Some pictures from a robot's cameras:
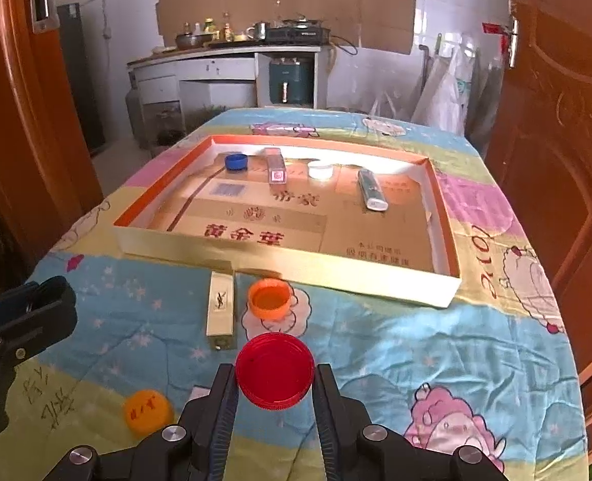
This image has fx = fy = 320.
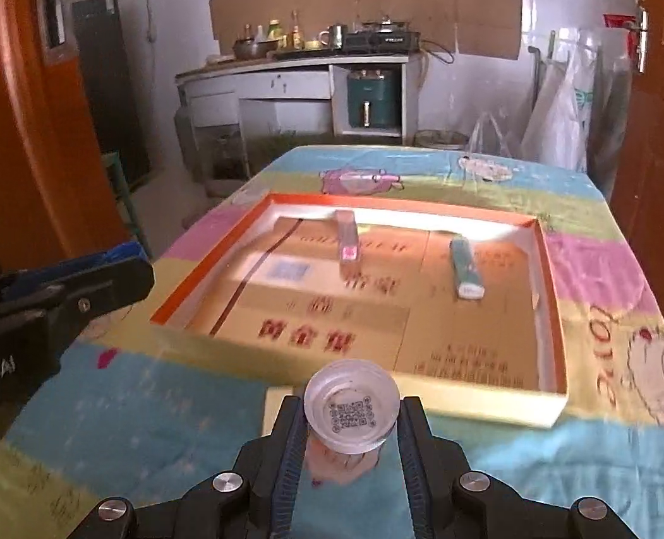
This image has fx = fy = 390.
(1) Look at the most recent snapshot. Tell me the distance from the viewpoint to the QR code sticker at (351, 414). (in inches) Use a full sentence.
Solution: The QR code sticker at (351, 414) appears at a camera distance of 4.6 in.
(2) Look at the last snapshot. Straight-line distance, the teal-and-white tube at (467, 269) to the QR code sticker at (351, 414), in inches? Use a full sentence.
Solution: A string stretched from the teal-and-white tube at (467, 269) to the QR code sticker at (351, 414) would measure 9.2 in.
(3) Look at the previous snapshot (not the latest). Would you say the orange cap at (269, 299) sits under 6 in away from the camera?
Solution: No.
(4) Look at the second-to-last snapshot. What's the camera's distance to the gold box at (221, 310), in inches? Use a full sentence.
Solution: The distance between the lens and the gold box at (221, 310) is 8.0 in.
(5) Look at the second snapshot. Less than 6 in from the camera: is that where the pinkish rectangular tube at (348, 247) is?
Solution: No.
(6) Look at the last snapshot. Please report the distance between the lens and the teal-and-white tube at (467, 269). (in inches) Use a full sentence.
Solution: The teal-and-white tube at (467, 269) has a depth from the camera of 12.5 in.
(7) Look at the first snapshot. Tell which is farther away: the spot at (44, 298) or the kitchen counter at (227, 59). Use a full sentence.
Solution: Given the spot at (44, 298) and the kitchen counter at (227, 59), the farther one from the lens is the kitchen counter at (227, 59).
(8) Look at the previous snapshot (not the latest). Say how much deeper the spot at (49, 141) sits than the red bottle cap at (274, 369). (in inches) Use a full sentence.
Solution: The spot at (49, 141) is farther from the camera than the red bottle cap at (274, 369) by 5.9 in.
